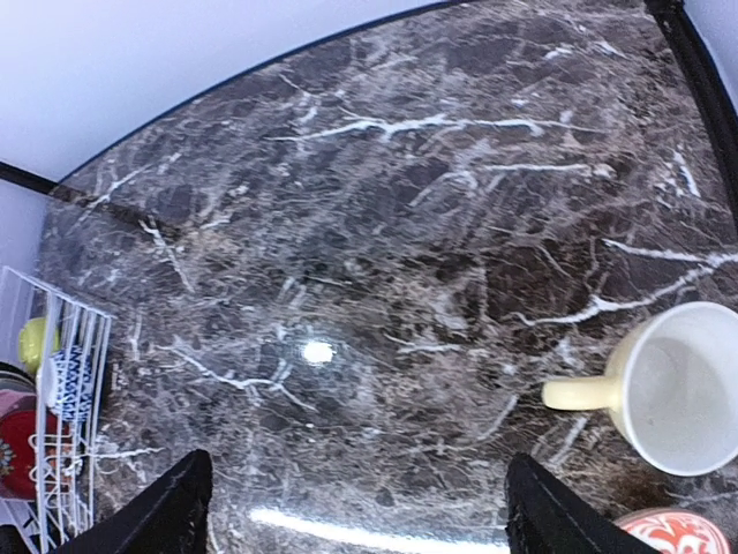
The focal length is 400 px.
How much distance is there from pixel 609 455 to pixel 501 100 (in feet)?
0.95

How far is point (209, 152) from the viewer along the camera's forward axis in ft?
1.47

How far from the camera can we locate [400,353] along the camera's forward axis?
0.30 m

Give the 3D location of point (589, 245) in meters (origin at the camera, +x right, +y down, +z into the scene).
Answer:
(0.167, -0.024, 0.252)

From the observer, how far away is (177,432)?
38.7 cm

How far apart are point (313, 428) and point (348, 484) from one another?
5.6cm

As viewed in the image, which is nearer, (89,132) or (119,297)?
(119,297)

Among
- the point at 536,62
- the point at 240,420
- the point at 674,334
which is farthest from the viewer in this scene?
the point at 240,420

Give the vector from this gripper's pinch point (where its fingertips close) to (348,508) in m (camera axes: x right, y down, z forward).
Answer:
(-0.008, 0.139, 0.197)

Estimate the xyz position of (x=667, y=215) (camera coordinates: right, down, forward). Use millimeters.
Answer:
(228, -46, 228)

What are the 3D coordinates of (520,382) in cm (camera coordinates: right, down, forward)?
(11.5, 7.4, 25.7)

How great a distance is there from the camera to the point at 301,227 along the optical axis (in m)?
0.36

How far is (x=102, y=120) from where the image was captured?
545mm

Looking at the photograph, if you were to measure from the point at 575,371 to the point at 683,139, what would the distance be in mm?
206

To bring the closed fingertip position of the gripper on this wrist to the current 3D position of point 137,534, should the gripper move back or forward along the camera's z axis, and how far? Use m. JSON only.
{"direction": "back", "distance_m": 0.038}

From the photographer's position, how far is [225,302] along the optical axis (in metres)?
0.39

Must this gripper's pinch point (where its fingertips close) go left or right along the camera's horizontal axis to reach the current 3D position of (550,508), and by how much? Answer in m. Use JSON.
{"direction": "right", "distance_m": 0.041}

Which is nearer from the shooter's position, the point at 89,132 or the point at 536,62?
the point at 536,62

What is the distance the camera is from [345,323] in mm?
324

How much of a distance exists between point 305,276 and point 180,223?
0.20 metres

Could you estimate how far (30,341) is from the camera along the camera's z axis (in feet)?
1.56

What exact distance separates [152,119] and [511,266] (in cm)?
57.4

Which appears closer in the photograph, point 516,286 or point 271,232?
point 516,286

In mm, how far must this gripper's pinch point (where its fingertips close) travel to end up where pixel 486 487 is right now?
208

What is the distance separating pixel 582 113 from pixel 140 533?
35.8cm

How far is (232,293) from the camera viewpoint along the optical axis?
0.38 m

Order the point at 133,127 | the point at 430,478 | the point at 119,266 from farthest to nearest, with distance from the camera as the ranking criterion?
the point at 133,127 → the point at 119,266 → the point at 430,478
